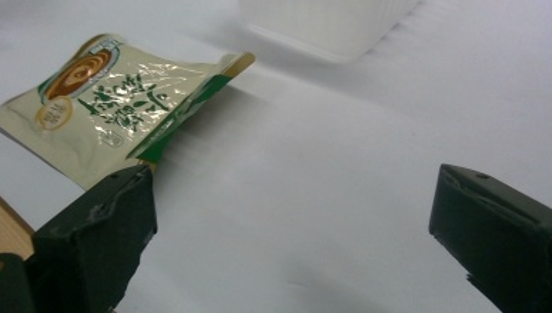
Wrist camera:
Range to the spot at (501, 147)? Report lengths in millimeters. 195 mm
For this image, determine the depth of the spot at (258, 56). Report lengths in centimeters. 26.4 cm
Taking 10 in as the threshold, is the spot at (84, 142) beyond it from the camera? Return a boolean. False
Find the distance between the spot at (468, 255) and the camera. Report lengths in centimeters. 8.0 cm
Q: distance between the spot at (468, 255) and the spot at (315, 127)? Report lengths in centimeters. 14.0 cm
